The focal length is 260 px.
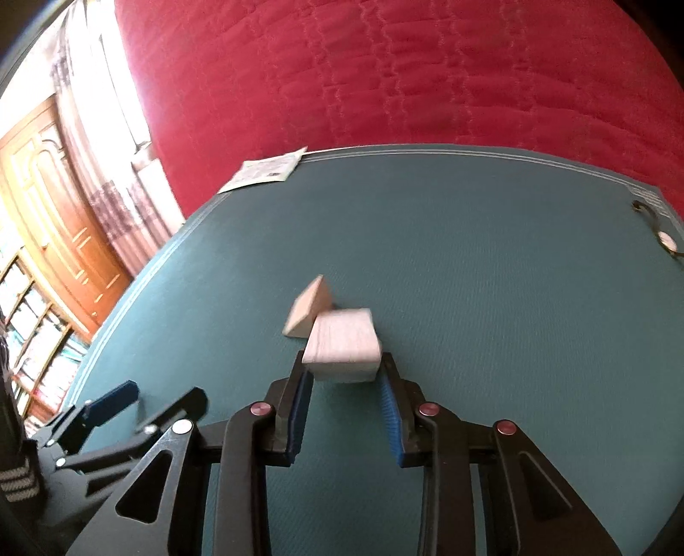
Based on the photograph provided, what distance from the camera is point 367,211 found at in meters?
0.238

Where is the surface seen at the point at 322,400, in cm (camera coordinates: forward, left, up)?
(13.0, 1.0, -5.8)

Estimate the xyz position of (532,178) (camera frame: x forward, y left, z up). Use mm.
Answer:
(218, -213, 124)

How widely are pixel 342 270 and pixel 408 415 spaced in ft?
0.433

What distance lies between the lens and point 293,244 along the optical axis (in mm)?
233

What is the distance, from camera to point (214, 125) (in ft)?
1.484

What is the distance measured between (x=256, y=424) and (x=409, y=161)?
32.5cm

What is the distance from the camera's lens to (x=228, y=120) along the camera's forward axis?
43.4cm

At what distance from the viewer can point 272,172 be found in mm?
372

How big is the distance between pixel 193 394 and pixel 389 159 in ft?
1.087

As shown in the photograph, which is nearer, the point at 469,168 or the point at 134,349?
the point at 134,349

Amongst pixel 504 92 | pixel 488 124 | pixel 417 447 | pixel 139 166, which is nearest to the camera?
pixel 417 447

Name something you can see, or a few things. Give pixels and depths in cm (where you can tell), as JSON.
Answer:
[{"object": "pale wooden block", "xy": [344, 342], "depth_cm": 11.1}, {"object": "small disc", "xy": [667, 242]}, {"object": "tan wooden block", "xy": [309, 312], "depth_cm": 14.0}]

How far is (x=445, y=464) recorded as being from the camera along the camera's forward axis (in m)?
0.052

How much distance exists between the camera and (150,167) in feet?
4.099

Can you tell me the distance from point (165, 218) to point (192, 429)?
1.975 metres

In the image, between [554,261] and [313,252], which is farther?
[313,252]

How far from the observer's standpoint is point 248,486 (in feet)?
0.148
